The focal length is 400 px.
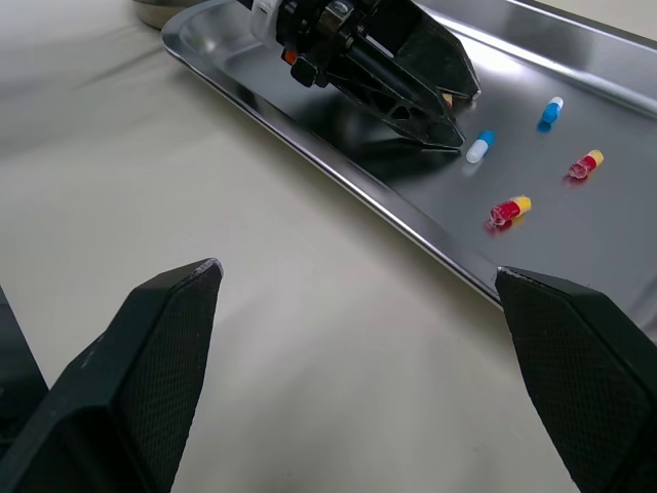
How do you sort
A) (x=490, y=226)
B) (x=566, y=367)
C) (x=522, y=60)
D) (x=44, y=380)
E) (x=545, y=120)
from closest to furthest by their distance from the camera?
(x=566, y=367)
(x=44, y=380)
(x=490, y=226)
(x=545, y=120)
(x=522, y=60)

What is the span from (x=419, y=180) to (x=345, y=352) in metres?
0.09

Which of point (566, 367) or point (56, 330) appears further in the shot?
point (56, 330)

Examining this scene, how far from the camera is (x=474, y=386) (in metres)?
0.13

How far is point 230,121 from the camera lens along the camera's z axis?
216 mm

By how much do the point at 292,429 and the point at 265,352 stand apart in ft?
0.09

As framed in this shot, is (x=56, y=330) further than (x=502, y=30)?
No

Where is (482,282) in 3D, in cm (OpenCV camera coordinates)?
(4.8, 1.1, 12.6)

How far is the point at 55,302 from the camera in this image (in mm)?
148

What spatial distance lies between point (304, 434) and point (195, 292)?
0.06m

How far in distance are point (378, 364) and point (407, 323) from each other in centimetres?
1.9

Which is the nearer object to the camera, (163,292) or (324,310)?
(163,292)

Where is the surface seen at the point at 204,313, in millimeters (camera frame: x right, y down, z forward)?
(-28, 15, 90)

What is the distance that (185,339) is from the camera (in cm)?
7.7

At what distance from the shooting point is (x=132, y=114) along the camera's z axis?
0.22 m

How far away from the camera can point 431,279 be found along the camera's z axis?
15.3 centimetres

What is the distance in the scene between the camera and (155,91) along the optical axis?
0.23m

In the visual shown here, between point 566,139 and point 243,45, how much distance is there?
20.4cm

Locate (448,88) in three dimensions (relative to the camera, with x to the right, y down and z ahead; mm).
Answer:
(67, -90, 223)

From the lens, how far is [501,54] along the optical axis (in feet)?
0.85

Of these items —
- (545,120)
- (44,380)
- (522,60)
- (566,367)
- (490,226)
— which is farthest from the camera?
(522,60)

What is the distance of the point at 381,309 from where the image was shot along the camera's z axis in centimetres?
14.6
